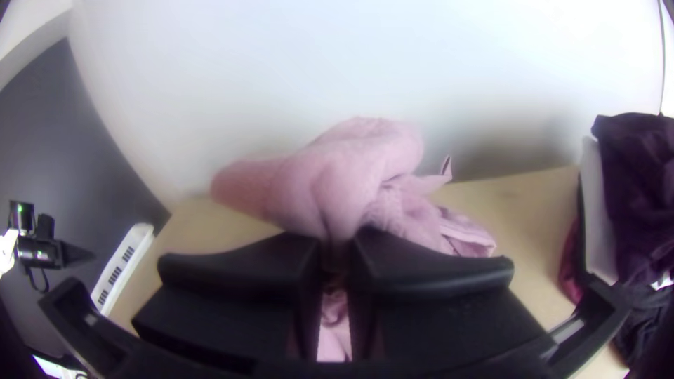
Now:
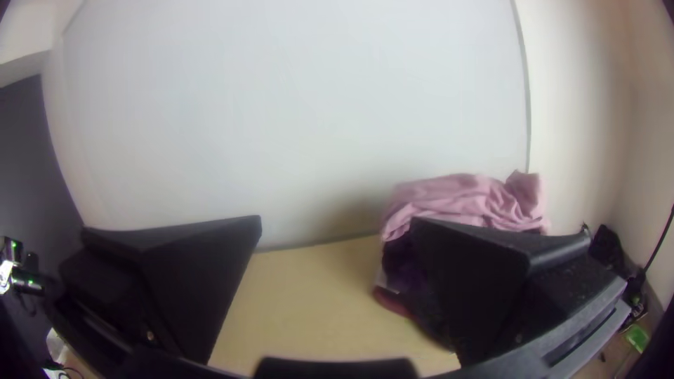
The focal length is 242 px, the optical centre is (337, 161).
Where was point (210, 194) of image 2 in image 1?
[277, 107]
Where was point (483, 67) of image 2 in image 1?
out of view
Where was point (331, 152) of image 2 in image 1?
[475, 36]
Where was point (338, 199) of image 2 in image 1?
[477, 113]
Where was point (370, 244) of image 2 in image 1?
[534, 188]
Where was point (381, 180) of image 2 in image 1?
[537, 91]
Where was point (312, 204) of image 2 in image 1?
[439, 118]
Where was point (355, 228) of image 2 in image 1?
[490, 159]
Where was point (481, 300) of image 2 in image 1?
on the gripper
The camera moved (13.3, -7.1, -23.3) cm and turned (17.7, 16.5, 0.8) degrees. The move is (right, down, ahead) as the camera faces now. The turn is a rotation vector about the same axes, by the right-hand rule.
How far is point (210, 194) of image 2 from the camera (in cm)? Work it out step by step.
Match in image 1: (277, 107)
Lens distortion: too large to triangulate
Estimated depth ≈ 69.1 cm
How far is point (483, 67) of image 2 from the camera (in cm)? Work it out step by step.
Match in image 1: out of view, so can't triangulate
Estimated depth ≈ 52.7 cm
